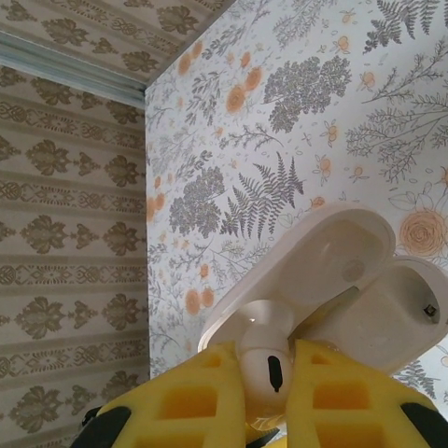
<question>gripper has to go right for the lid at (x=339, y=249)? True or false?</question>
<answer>true</answer>
